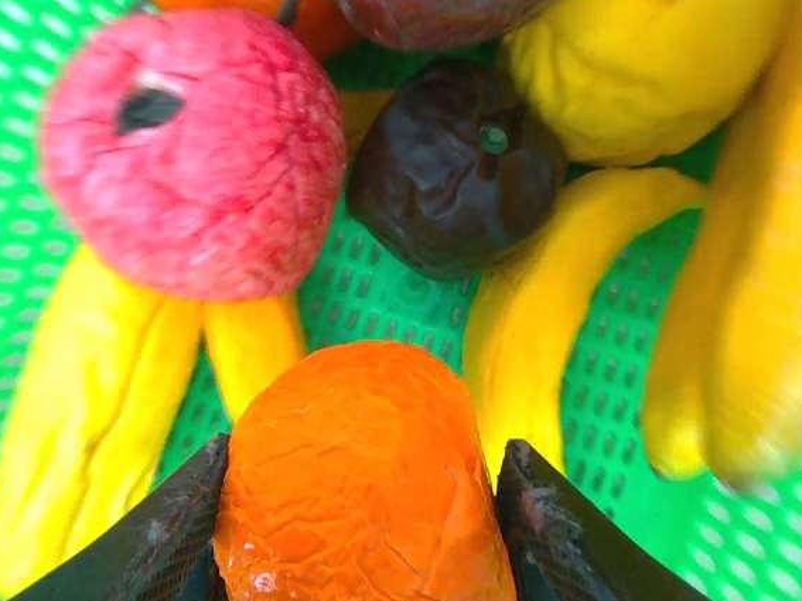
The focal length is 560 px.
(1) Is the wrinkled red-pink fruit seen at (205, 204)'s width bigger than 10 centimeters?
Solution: no
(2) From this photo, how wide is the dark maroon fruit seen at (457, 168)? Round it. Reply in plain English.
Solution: About 5 centimeters across.
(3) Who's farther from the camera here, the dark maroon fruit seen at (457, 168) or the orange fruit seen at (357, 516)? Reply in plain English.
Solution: The dark maroon fruit, it's more distant.
